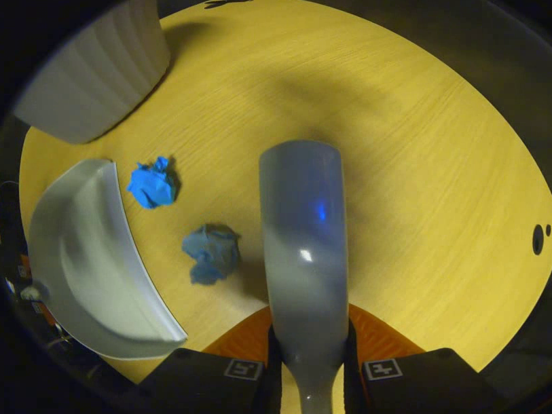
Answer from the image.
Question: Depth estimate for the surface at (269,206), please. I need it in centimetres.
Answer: Maybe 8.8 centimetres.

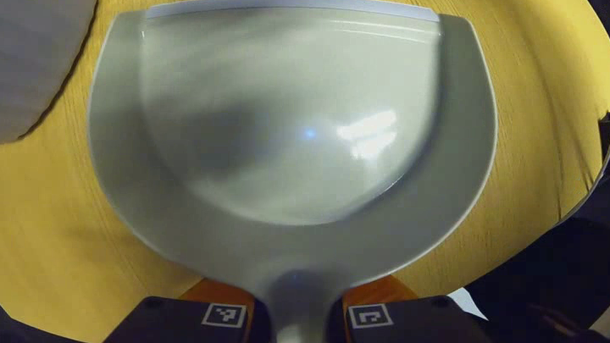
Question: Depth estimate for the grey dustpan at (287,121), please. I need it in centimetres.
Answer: Maybe 13.4 centimetres.

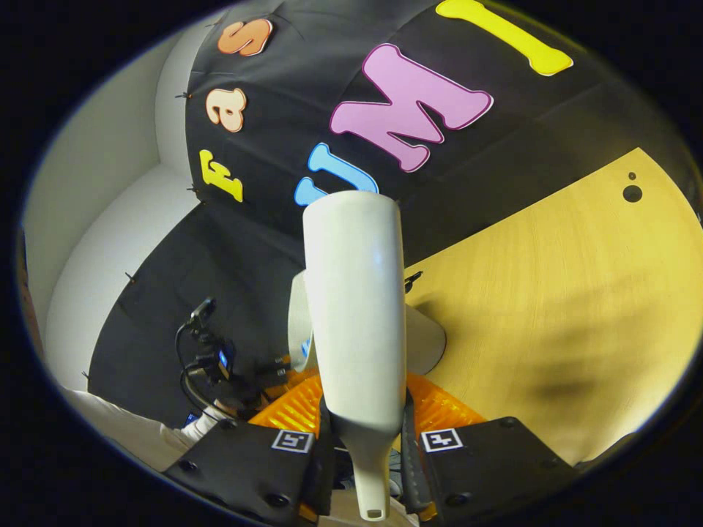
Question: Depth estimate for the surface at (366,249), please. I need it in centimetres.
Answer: Maybe 8.2 centimetres.

